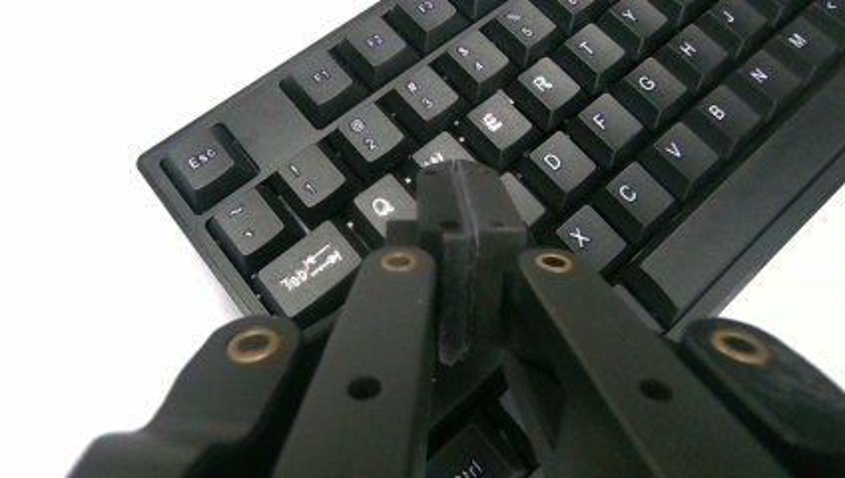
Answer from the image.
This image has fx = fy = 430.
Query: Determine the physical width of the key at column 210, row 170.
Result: 17 mm
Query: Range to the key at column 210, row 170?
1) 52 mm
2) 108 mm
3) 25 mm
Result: 2)
